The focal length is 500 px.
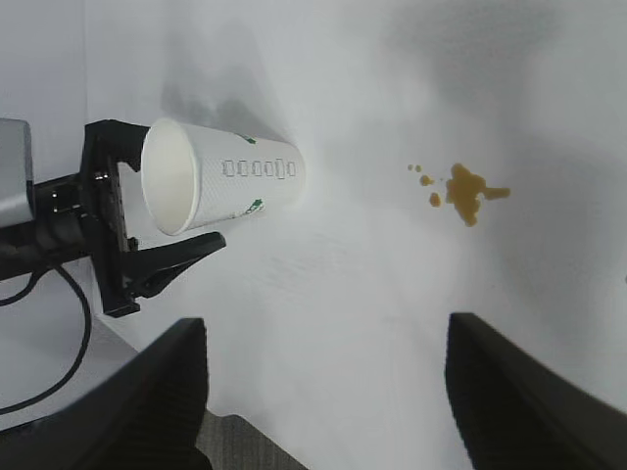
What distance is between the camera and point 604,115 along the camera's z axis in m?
0.252

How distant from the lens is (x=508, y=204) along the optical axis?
28.9cm

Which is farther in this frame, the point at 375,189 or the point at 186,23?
the point at 186,23

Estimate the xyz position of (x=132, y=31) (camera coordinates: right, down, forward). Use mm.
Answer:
(-217, -227, 599)

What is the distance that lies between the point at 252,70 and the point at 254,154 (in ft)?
0.394

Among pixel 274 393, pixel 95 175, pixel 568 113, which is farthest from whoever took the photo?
pixel 274 393

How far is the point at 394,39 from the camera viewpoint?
34.0cm

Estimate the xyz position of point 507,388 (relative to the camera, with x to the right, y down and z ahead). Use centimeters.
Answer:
(3.3, 2.9, 8.8)

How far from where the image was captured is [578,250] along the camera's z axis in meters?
0.265

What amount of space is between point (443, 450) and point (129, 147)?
29.4cm

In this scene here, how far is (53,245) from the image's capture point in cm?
33.3

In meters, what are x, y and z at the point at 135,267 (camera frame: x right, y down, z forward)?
(-0.113, 0.027, 0.316)

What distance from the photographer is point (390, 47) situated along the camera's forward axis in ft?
1.123

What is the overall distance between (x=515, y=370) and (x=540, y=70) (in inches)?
8.99

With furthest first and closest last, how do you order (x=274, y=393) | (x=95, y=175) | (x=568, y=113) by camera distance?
(x=274, y=393) > (x=95, y=175) > (x=568, y=113)

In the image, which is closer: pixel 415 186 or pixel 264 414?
pixel 415 186

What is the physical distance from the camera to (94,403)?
0.269ft

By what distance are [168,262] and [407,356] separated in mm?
173

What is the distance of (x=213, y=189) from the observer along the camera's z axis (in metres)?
0.332

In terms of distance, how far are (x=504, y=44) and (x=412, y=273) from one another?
0.151 m

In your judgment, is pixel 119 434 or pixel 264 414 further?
pixel 264 414

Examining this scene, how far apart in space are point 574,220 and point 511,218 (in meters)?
0.033

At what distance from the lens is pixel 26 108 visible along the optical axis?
2.315 ft
